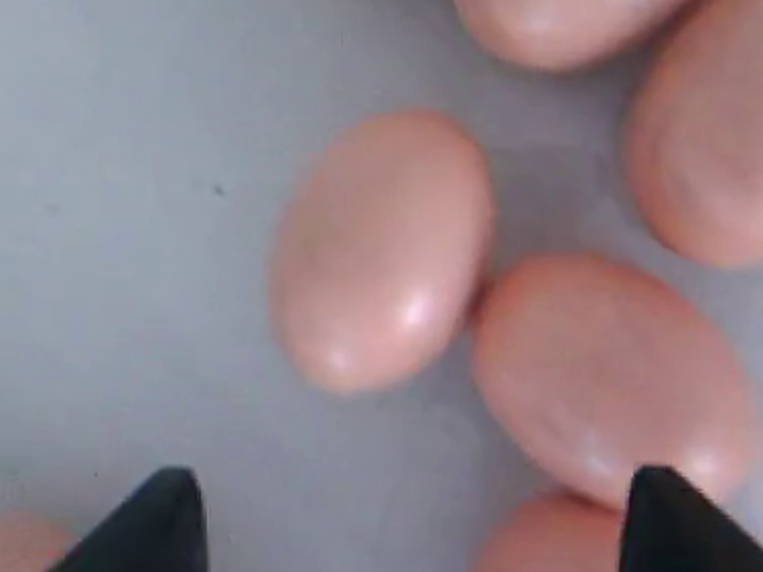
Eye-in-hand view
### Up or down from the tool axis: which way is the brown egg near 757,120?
up

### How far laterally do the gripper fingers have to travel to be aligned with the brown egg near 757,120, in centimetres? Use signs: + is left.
-6.0

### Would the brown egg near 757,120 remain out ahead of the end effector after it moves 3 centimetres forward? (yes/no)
yes

